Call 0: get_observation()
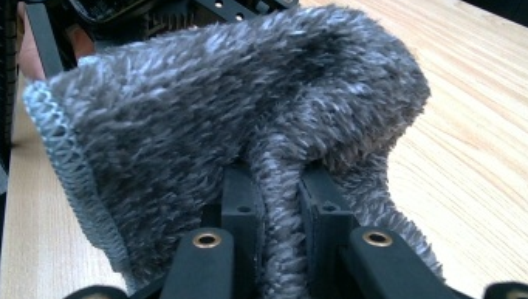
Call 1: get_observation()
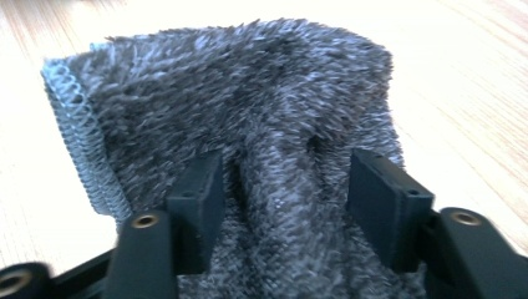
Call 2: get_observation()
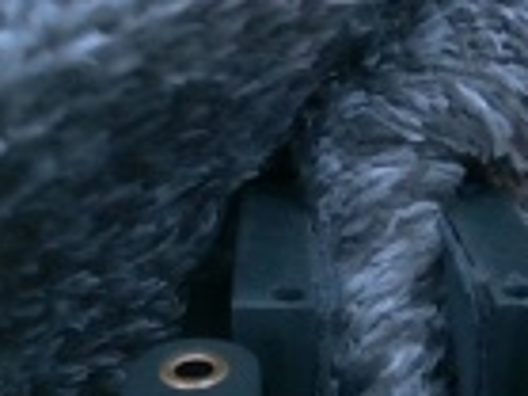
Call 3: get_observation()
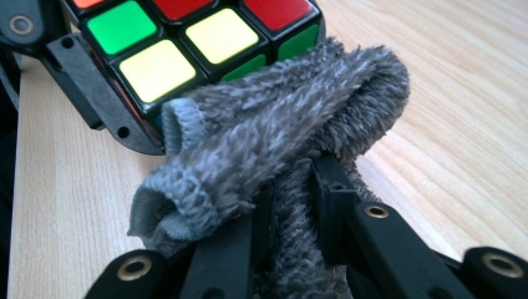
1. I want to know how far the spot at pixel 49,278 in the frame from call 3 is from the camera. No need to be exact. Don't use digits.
One hundred thirty-two millimetres.
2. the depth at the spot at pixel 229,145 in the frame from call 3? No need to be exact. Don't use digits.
Sixty-four millimetres.
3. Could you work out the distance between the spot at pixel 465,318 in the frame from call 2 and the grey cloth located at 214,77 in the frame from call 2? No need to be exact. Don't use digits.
Thirty-three millimetres.
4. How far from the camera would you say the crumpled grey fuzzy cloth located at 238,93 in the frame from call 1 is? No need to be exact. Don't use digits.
Eighty-nine millimetres.
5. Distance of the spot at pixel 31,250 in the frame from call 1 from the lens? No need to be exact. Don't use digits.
One hundred twenty-one millimetres.
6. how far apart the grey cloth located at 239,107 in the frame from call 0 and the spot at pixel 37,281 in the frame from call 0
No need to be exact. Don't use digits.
One hundred eighty-eight millimetres.
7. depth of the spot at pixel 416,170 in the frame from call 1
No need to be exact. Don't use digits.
One hundred thirty-seven millimetres.
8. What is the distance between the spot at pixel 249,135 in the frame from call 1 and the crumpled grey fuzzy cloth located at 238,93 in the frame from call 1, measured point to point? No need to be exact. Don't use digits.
Fifteen millimetres.
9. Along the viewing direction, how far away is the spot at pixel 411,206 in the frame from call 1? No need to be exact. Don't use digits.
Sixty-eight millimetres.
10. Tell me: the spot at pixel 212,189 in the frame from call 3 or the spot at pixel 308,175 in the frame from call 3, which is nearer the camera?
The spot at pixel 212,189 in the frame from call 3.
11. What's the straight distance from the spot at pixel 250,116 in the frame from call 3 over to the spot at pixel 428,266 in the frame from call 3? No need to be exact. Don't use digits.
Fifty millimetres.
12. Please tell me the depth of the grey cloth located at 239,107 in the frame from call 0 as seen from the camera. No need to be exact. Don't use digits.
Eighty-five millimetres.
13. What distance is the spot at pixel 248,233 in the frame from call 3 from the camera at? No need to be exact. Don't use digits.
Sixty-two millimetres.
